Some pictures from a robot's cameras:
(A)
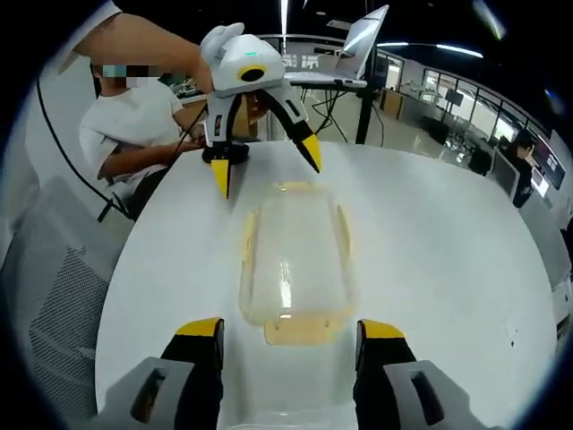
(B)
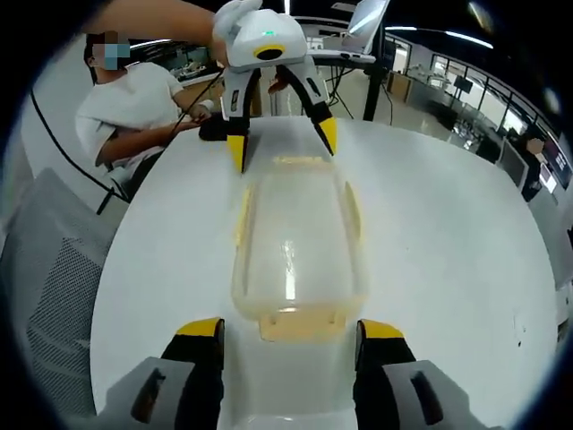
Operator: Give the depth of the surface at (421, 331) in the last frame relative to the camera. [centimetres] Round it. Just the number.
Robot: 12
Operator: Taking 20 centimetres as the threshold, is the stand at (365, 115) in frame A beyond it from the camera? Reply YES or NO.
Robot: YES
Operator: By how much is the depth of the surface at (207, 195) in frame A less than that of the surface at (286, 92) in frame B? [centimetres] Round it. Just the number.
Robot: 114
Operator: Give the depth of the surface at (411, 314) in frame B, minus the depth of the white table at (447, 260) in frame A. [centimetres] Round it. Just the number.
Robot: -6
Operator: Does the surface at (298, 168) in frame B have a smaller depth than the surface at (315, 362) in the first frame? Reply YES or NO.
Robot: NO
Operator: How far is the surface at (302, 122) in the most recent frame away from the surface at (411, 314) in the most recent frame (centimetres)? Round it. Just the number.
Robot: 36
